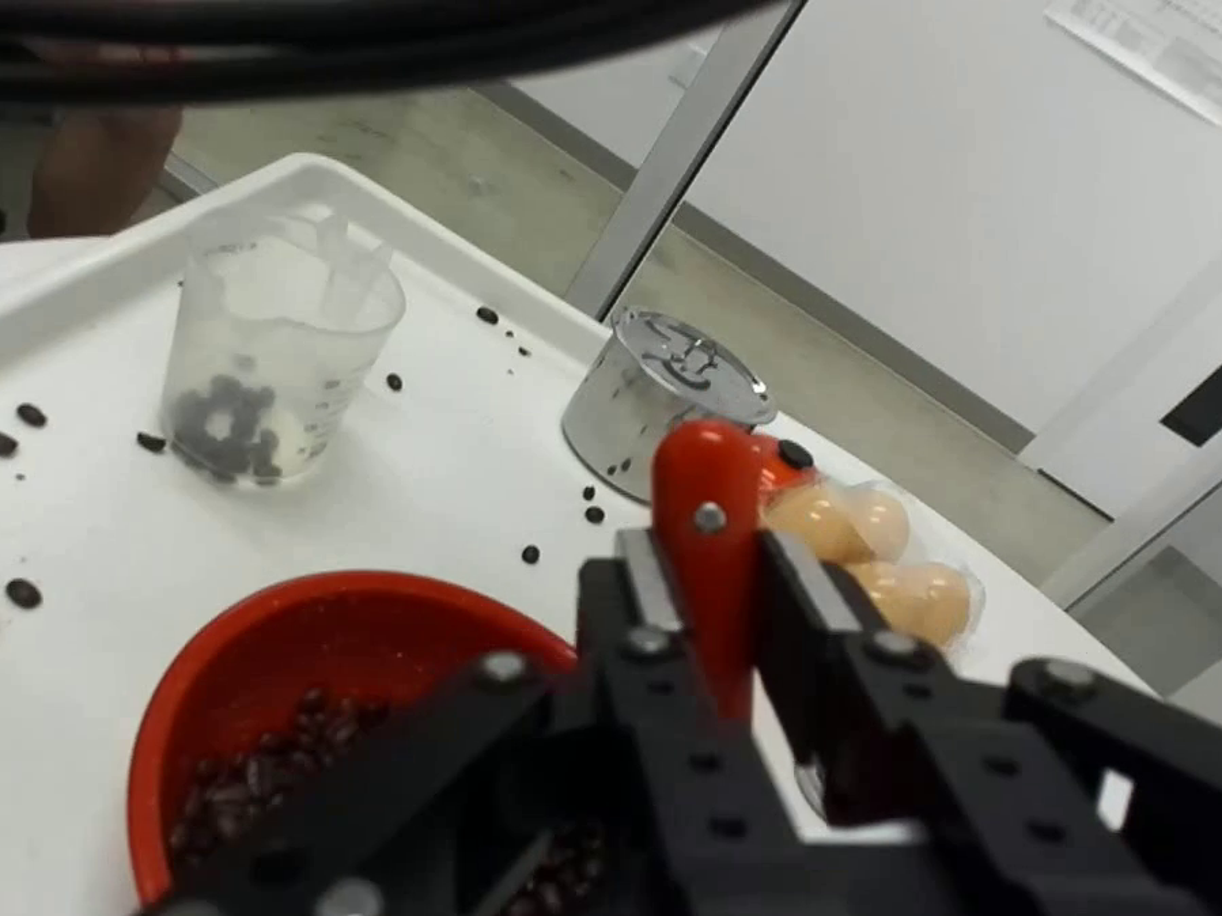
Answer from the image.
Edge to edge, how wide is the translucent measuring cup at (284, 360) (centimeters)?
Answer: 7cm or so.
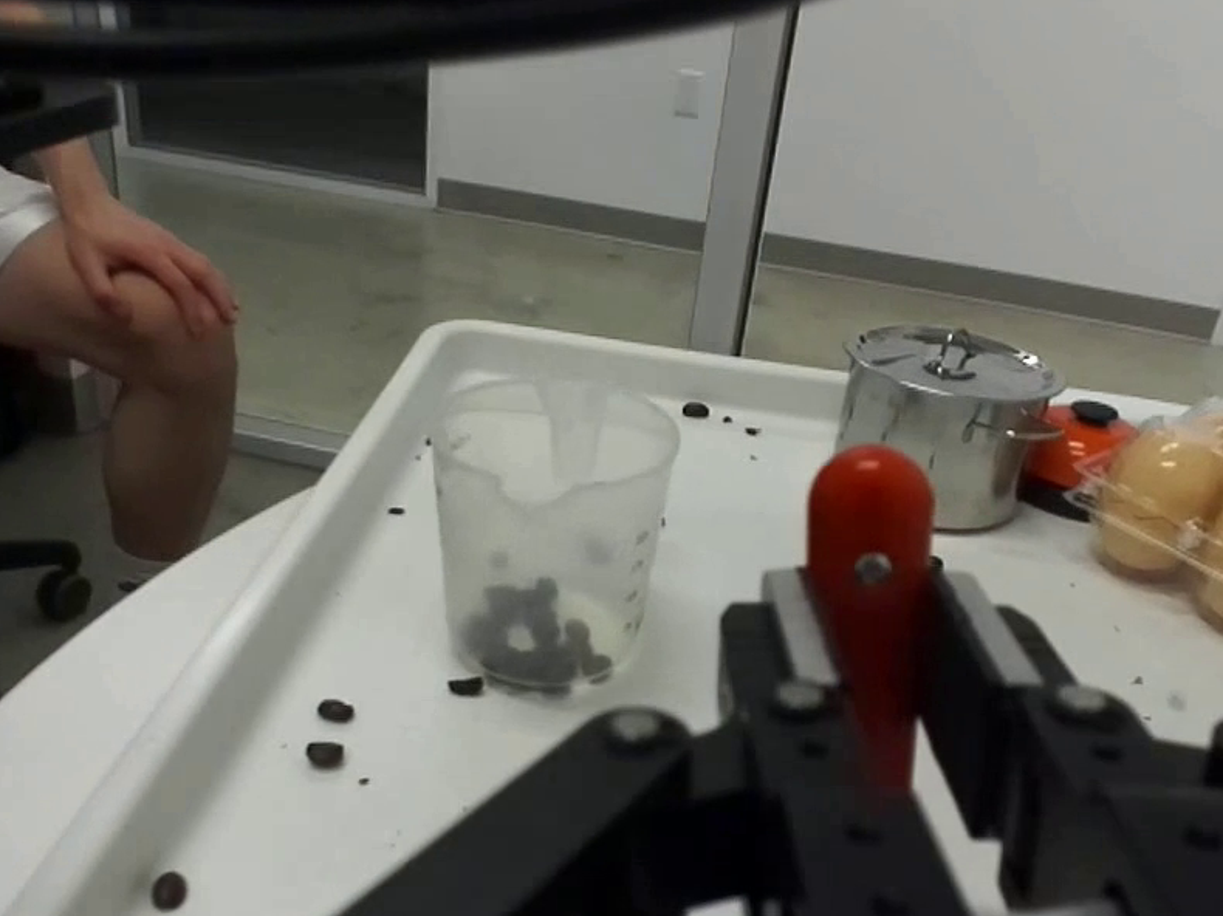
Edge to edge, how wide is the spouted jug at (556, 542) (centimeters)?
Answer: 7cm or so.
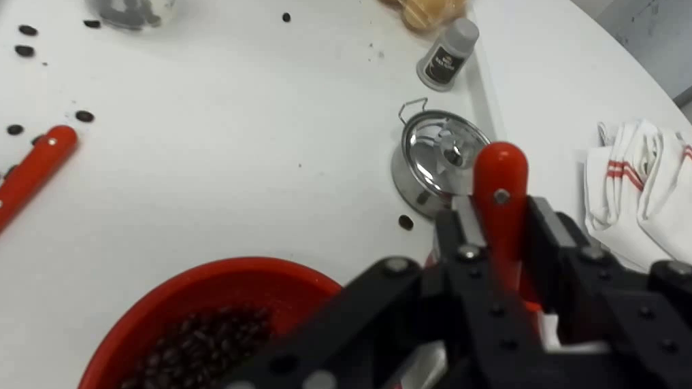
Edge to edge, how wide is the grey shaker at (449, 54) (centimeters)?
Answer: 4cm or so.
